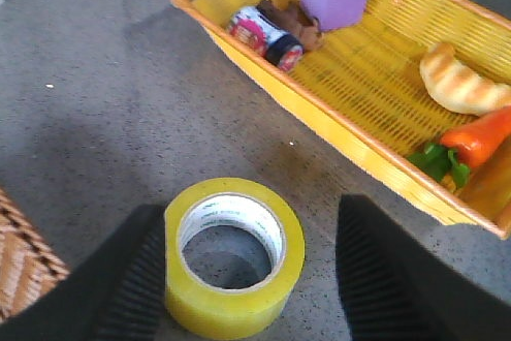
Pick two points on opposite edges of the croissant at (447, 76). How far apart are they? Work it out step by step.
True size ≈ 9.5 cm
Endpoints: (422, 58), (494, 109)
Size in the image = √((494 - 422)² + (109 - 58)²) = 88 px
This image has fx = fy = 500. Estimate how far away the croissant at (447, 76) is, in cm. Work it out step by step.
Distance = focal length · true size / size in the image = 500 · 9.5 / 88 = 54.0 cm
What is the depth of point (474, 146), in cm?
48.9
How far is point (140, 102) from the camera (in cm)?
52.7
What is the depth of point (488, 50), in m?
0.604
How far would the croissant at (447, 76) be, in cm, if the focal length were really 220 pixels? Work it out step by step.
Distance = focal length · true size / size in the image = 220 · 9.5 / 88 = 23.8 cm
